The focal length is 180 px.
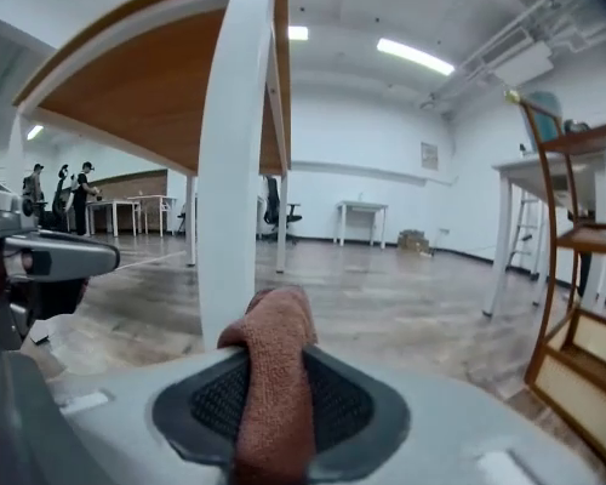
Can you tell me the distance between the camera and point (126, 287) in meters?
0.683

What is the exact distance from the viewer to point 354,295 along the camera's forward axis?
0.954m

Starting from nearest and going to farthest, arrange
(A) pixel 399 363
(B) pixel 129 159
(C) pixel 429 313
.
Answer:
(A) pixel 399 363 < (C) pixel 429 313 < (B) pixel 129 159

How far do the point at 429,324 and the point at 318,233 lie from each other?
2.945 m

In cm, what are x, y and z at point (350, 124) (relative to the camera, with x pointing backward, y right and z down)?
(-322.8, 95.9, -229.5)

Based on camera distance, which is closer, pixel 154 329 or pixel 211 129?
pixel 211 129

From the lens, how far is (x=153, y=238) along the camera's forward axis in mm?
2545

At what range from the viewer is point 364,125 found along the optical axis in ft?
10.649

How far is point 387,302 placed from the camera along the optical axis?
0.876 metres

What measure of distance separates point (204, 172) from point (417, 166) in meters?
4.391

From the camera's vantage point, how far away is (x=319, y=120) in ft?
10.432

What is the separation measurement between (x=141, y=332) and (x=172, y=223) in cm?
343.6

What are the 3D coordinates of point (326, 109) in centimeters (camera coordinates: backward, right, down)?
(-315.7, 49.8, -257.1)

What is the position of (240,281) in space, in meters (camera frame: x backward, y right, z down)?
(-0.164, -0.059, 0.037)

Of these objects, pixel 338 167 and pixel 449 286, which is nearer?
pixel 449 286

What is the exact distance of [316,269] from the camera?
4.757 ft

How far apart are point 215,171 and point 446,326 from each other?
3.083 ft

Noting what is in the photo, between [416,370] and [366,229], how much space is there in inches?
134.36

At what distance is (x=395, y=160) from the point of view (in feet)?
11.106

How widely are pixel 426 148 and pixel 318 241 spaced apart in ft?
10.168

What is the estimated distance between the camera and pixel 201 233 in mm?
152

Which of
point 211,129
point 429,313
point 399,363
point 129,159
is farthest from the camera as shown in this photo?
point 129,159

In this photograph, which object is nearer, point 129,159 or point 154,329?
point 154,329
